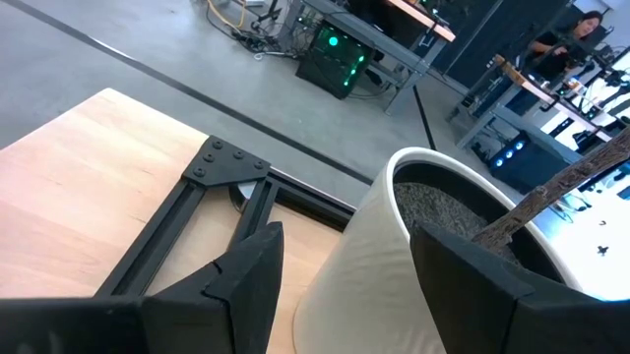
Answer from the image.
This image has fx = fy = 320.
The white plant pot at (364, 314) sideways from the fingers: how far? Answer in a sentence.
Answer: Laterally, the white plant pot at (364, 314) lies away from the gripper tips by 12 mm to the right.
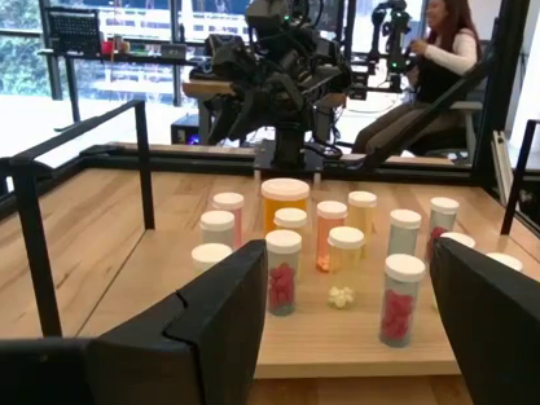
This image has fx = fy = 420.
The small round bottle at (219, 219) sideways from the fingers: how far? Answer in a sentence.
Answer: Laterally, the small round bottle at (219, 219) lies away from the gripper tips by 82 mm to the left.
